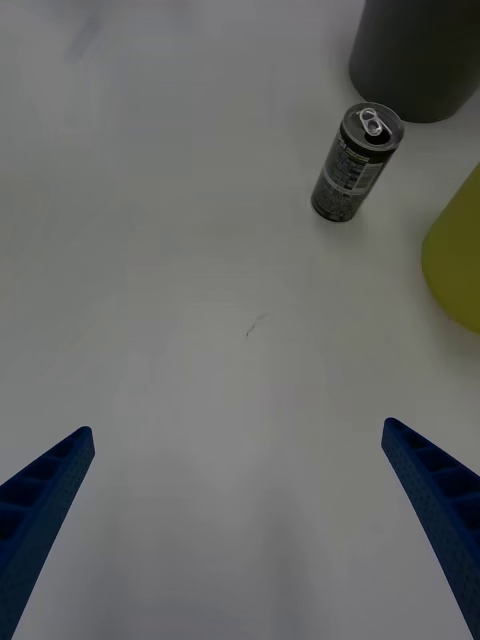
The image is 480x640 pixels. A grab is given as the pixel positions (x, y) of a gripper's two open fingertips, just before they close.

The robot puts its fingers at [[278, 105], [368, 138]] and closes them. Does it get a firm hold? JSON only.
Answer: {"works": false, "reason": "finger_hits_object"}

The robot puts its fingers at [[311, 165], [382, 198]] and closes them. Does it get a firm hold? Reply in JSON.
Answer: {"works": false, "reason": "slips"}

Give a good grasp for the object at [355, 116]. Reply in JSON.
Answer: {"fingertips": [[322, 133], [396, 171]]}

